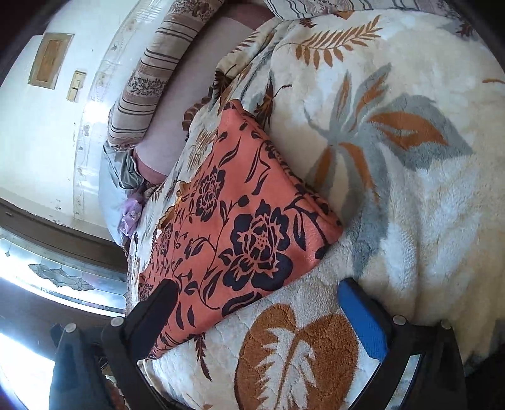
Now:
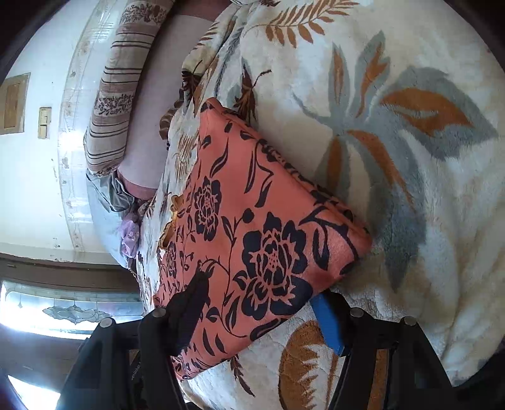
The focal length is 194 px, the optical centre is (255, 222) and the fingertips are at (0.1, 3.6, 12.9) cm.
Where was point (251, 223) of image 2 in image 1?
[245, 208]
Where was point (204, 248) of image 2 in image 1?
[198, 228]
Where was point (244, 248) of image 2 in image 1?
[234, 228]
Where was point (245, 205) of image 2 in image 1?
[243, 192]
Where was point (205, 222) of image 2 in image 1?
[205, 206]
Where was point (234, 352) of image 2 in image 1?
[203, 327]
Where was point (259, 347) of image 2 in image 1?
[226, 327]
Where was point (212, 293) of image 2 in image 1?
[196, 268]
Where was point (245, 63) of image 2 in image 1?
[272, 75]
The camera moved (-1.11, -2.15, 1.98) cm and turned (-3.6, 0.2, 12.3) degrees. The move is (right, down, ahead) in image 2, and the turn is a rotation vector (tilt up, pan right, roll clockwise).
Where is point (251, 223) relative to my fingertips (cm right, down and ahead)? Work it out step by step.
Same point in image 1: (245, 208)
Lens distortion: small
With the camera's turn undone = (245, 208) rotated by (3.6, -0.2, -12.3) degrees = (240, 198)
Disparity in y = 198 - 223 = -25 px
Pixels from centre = 198 - 222 = -24 px
Depth = (focal length × move down - pixels from centre × move ahead) / disparity = (194 × (-2.15) - (-24) × 1.98) / (-25) = (-417.1 - (-47.52)) / (-25) = -369.58 / (-25) = 14.8 cm
Right of the camera = (x - centre x) × depth / focal length = (251 - 255) × 14.8 / 194 = -0.3 cm
Down from the camera = (y - centre y) × depth / focal length = (223 - 222) × 14.8 / 194 = 0.1 cm
Offset = (right, down, depth) - fingertips = (-0.3, 0.1, 14.8) - (0.1, 3.6, 12.9) = (-0.4, -3.5, 1.9) cm
Between the fingers? no
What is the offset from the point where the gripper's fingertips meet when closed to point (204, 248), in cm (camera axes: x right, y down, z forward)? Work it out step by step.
Same point in image 1: (198, 228)
Lens distortion: small
With the camera's turn undone = (198, 228) rotated by (3.6, -0.2, -12.3) degrees = (199, 228)
Disparity in y = 228 - 248 = -20 px
Pixels from centre = 228 - 222 = 6 px
Depth = (focal length × move down - pixels from centre × move ahead) / disparity = (194 × (-2.15) - 6 × 1.98) / (-20) = (-417.1 - 11.88) / (-20) = -428.98 / (-20) = 21.4 cm
Right of the camera ≈ -5.9 cm
Down from the camera ≈ 3.0 cm
Offset = (right, down, depth) - fingertips = (-5.9, 3.0, 21.4) - (0.1, 3.6, 12.9) = (-6.0, -0.6, 8.5) cm
Between the fingers? no
